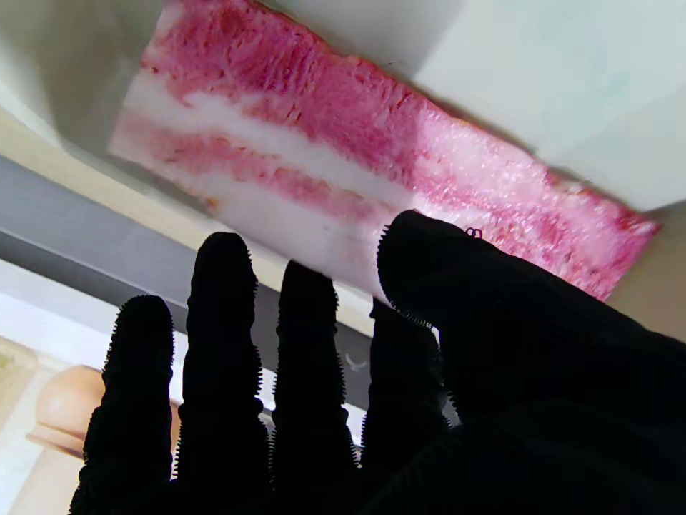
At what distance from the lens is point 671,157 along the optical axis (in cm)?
10.7

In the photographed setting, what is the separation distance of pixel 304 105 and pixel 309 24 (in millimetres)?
21

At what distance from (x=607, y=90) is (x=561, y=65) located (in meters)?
0.013

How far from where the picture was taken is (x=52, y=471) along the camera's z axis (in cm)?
26.2

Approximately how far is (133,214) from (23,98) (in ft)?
0.807

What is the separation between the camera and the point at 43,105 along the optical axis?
4.80 inches

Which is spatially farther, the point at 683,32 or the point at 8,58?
the point at 8,58

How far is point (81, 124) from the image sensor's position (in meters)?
0.131

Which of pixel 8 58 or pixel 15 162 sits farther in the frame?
pixel 15 162

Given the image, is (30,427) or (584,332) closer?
(584,332)

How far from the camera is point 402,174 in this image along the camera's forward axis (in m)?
0.120

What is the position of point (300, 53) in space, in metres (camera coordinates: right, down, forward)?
(-0.012, -0.055, 0.105)

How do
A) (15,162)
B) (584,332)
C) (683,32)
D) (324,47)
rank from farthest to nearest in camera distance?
(15,162) > (324,47) > (683,32) > (584,332)

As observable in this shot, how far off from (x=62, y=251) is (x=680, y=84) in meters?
0.394

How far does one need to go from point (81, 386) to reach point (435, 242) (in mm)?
322

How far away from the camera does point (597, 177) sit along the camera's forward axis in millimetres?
121

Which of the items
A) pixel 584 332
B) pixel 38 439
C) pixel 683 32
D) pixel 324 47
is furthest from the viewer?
pixel 38 439

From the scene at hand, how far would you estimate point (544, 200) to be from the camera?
12.7 centimetres

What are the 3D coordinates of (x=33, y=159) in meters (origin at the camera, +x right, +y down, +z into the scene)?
(-0.259, -0.082, 0.310)

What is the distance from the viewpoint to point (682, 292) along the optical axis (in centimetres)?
11.6

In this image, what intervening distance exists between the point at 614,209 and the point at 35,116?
0.191 metres

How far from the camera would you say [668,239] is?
0.397 feet

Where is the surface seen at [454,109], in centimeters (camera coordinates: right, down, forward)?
(3.2, -4.3, 11.6)
